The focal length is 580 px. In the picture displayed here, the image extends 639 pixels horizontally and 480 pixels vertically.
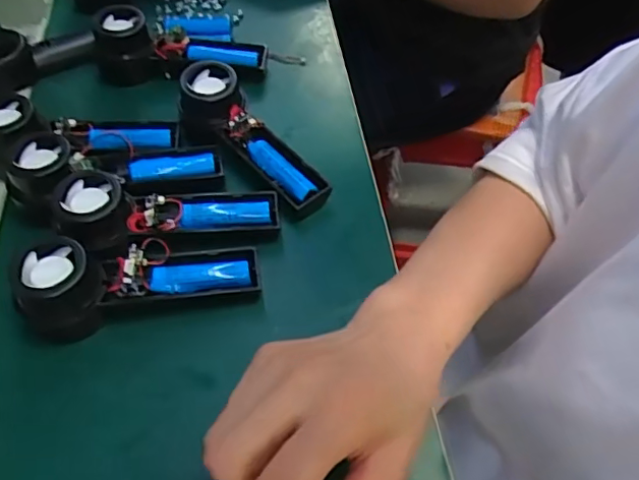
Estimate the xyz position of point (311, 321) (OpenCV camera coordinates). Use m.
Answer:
(-0.005, 0.058, 0.407)

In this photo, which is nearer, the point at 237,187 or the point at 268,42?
the point at 237,187

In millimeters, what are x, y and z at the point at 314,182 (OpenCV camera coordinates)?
(-4, -45, 452)

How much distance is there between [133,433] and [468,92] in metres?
0.618

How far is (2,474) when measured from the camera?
345 mm

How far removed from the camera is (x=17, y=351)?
393mm

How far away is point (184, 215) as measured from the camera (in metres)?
0.435

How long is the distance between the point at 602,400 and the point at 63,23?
64.3 cm

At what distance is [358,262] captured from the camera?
0.427 metres

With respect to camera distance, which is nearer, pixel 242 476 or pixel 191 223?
pixel 242 476

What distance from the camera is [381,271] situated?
416 millimetres

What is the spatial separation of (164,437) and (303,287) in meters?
0.138

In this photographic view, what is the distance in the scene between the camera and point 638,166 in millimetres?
304

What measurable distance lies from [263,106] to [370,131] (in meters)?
0.323

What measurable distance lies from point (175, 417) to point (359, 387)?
0.154 m

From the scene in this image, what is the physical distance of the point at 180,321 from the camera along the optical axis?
1.316 feet

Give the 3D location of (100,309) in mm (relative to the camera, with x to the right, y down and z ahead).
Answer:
(-147, 47, 388)

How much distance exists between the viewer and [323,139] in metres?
0.514

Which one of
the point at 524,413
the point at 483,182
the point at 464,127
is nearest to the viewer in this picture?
the point at 524,413

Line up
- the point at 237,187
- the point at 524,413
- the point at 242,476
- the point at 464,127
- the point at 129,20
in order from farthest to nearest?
the point at 464,127, the point at 129,20, the point at 237,187, the point at 524,413, the point at 242,476

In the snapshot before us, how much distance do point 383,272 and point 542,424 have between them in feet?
0.505

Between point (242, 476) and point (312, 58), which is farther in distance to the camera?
point (312, 58)

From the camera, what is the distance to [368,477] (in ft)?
0.870
